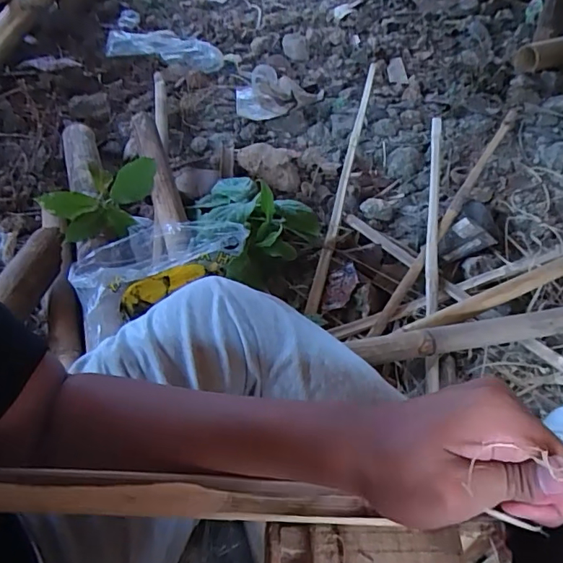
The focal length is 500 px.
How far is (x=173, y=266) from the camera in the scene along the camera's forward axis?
783mm

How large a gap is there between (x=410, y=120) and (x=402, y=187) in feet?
0.903

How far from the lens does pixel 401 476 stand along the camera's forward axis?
23.7cm

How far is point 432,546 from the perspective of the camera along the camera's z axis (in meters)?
0.294

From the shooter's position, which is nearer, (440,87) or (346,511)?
(346,511)

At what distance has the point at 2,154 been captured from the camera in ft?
4.128

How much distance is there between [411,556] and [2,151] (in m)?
1.348

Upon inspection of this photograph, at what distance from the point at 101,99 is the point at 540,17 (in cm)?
147.5

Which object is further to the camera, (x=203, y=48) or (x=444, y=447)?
(x=203, y=48)

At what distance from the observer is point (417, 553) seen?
0.289 m

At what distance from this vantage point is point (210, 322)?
59.4cm

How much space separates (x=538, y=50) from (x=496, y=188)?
692mm

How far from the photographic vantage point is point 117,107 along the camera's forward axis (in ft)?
4.818

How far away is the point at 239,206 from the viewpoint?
35.28 inches

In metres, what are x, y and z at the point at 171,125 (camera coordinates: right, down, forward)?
(-0.306, -0.432, 1.381)

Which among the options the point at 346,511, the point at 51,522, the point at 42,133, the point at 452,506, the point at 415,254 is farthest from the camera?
the point at 42,133

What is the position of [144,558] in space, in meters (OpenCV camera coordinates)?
(-0.134, 0.272, 0.486)

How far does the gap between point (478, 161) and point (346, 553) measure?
113.7 cm

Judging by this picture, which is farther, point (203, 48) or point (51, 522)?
point (203, 48)

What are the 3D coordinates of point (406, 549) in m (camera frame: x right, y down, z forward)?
(0.074, 0.158, 0.291)

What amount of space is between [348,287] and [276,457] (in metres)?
0.671

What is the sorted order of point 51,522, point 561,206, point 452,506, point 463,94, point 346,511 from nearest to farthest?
point 452,506
point 346,511
point 51,522
point 561,206
point 463,94

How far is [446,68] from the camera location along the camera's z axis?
160.2 cm
